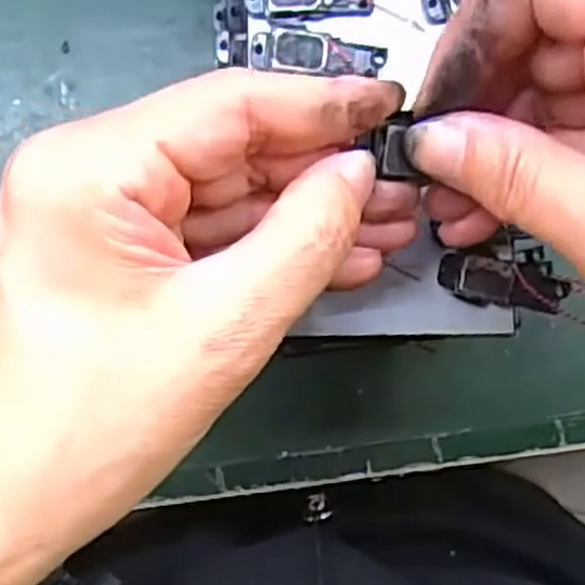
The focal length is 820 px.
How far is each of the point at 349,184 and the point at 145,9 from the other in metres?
0.171

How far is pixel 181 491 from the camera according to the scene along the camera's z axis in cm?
31.3

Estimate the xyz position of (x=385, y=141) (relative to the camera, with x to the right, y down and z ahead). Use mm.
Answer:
(23, -37, 206)

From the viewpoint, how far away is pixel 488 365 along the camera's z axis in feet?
1.072

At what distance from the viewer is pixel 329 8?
0.252 metres

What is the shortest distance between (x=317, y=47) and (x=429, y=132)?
0.064 meters

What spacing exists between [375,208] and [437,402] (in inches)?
5.34

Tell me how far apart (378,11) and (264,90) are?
3.52 inches

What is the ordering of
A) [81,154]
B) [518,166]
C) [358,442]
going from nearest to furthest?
[81,154] < [518,166] < [358,442]

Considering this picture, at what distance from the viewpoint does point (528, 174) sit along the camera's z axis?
0.189 meters

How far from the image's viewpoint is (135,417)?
169 mm

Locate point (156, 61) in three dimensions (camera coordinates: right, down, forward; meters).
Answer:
(-0.053, -0.090, 0.324)

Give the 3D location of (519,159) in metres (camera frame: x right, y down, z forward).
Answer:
(0.052, -0.030, 0.190)

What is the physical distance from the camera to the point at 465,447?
1.063ft

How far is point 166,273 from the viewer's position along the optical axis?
17.5 cm

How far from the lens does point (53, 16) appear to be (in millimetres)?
321

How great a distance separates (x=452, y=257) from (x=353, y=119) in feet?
0.239

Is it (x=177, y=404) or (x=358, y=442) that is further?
(x=358, y=442)

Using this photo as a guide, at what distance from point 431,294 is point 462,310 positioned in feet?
0.035

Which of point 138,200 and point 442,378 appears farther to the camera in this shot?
point 442,378

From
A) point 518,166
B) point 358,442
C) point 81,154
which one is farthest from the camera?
point 358,442

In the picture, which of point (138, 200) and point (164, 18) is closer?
point (138, 200)

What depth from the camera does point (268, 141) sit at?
0.622 feet
